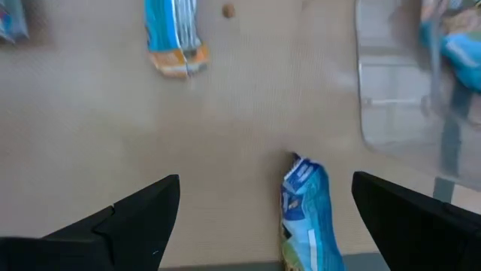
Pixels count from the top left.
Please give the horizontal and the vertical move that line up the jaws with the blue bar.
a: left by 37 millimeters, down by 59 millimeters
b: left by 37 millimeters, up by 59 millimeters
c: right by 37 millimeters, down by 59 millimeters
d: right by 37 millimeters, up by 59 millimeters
c: right by 37 millimeters, down by 59 millimeters
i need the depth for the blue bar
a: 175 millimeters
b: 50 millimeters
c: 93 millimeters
a: 175 millimeters
